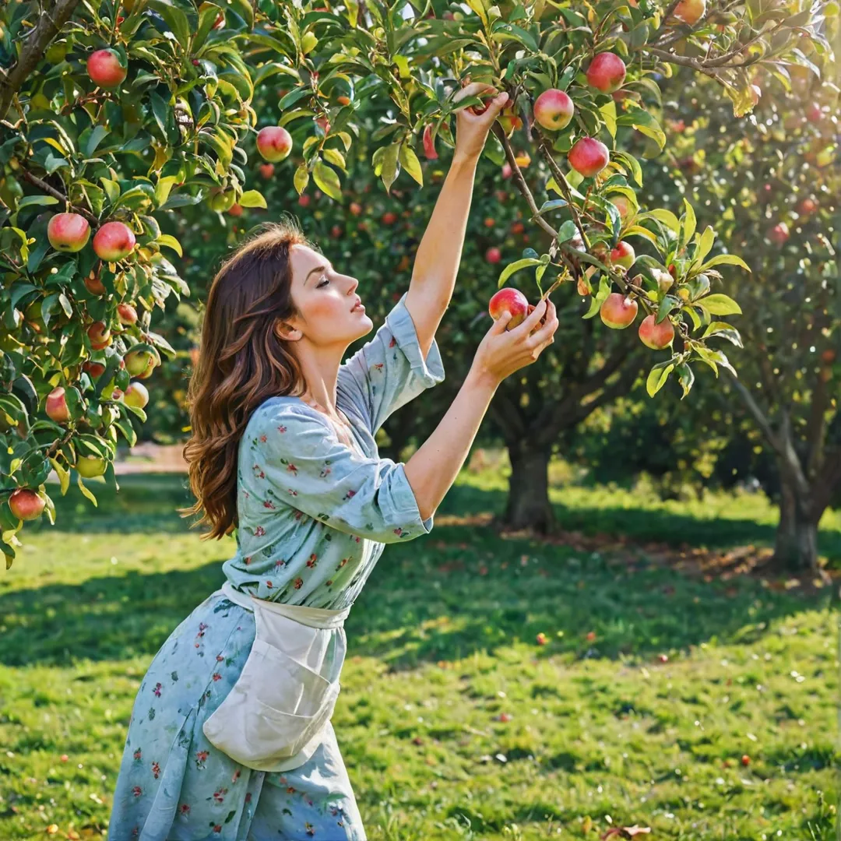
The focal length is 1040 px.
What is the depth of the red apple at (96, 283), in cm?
239.5
